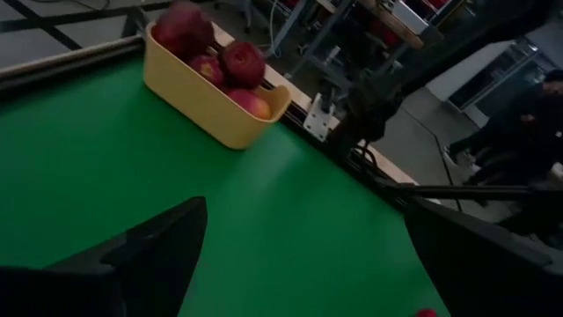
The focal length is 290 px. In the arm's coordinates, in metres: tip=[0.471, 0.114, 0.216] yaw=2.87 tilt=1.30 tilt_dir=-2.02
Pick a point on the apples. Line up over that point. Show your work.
Apples: at (241, 62)
Spot straight below the gripper: below the image
Offset right in the image ≈ -0.028 m
Offset up in the image ≈ 0.324 m
Image right, in the arm's axes = (cos(yaw), sin(yaw)) = (cos(2.87), sin(2.87)) = (-0.963, 0.268)
Image up, in the arm's axes = (-sin(yaw), cos(yaw)) = (-0.268, -0.963)
Move = offset right × image right + offset up × image up = -0.028 × (-0.963, 0.268) + 0.324 × (-0.268, -0.963) = (-0.060, -0.320) m
New position = tip + move = (0.471, 0.114) + (-0.060, -0.320) = (0.411, -0.206) m
Length of the move = √((-0.060)² + (-0.320)²) = 0.326 m
Lined up already (within 0.02 m)? 0.326 ≥ 0.02, so no
